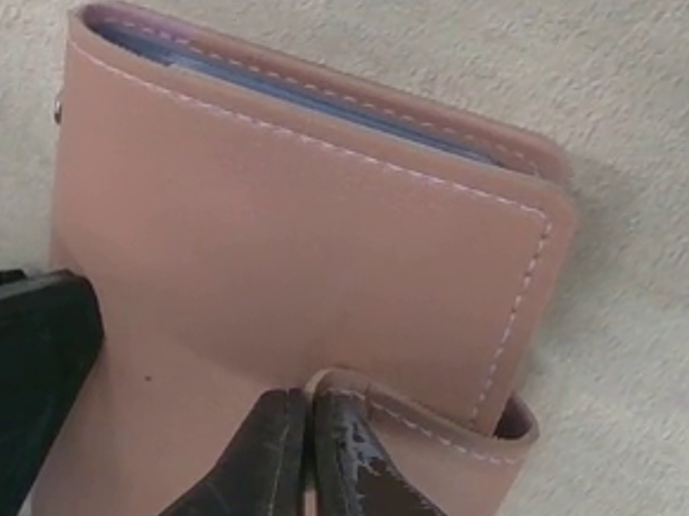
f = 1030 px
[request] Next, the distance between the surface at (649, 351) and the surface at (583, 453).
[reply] 23 millimetres
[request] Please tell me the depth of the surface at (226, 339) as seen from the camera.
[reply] 158 millimetres
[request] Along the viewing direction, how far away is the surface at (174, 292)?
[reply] 157 millimetres
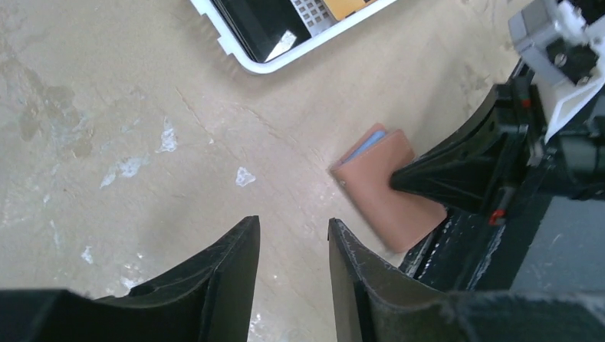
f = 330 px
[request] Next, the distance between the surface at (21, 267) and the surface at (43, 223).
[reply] 33 millimetres
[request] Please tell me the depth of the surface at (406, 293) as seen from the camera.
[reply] 69 millimetres
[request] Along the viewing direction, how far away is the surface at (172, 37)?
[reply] 280 millimetres
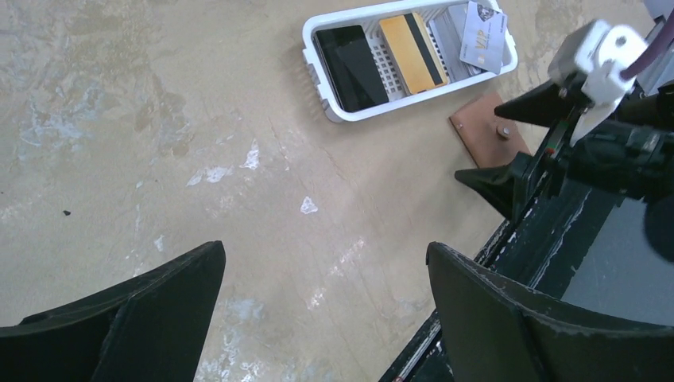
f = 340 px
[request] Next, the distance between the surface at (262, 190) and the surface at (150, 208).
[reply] 94 millimetres
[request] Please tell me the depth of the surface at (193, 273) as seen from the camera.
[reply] 115 millimetres
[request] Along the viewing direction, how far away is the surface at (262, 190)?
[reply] 320 millimetres
